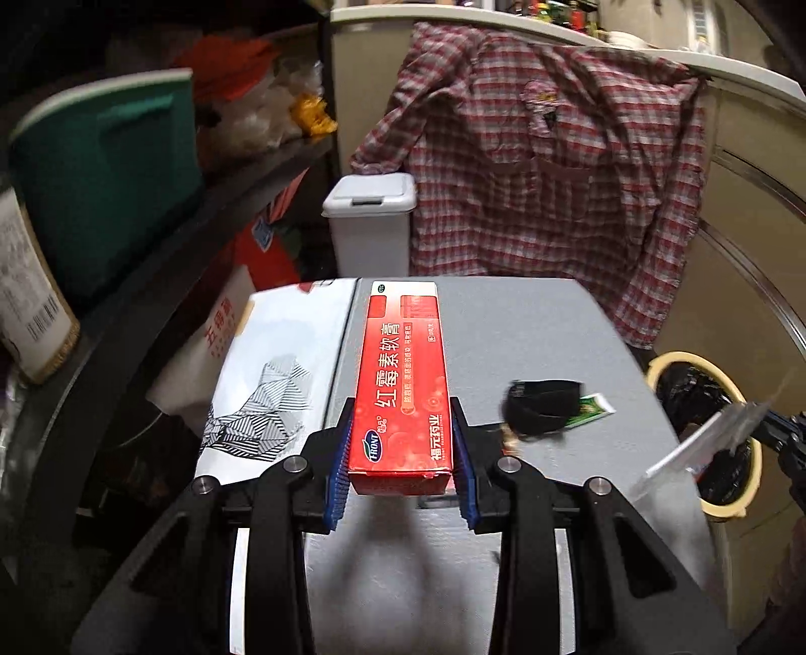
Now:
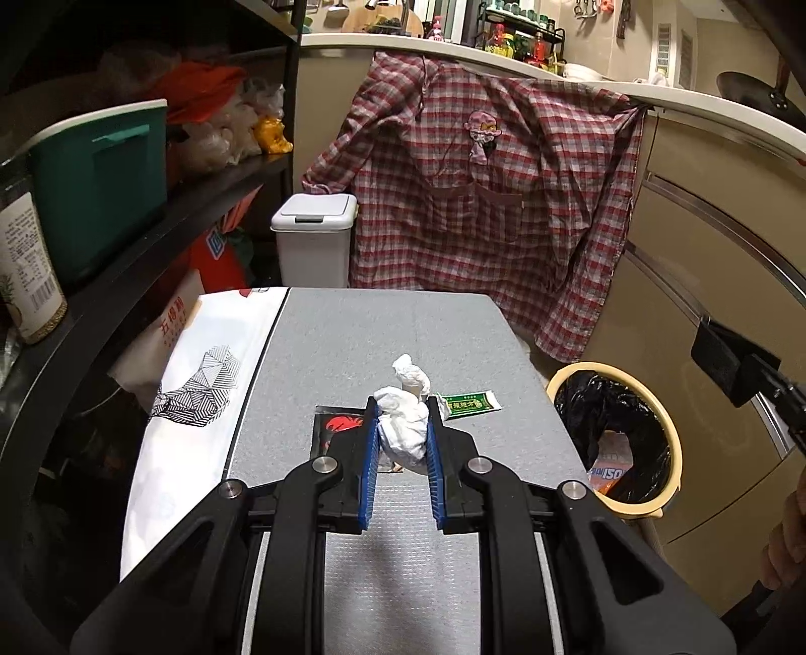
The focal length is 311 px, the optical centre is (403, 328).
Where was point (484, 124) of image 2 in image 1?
[542, 94]
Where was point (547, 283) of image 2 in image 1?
[618, 264]
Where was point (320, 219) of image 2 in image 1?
[380, 201]
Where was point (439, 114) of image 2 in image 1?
[492, 85]
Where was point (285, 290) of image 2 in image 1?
[353, 282]
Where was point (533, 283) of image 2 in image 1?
[601, 263]
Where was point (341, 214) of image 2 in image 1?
[401, 194]
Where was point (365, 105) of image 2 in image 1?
[413, 78]
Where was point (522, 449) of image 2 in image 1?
[637, 458]
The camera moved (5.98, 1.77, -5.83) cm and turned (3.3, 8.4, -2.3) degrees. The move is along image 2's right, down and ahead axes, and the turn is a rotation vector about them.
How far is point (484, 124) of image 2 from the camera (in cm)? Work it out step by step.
Match in image 1: (542, 94)
Lens distortion: too large to triangulate
Depth by eye ~ 67.6 cm
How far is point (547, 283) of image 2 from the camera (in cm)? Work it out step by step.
Match in image 1: (618, 264)
Lens distortion: too large to triangulate
Depth by eye ~ 79.3 cm
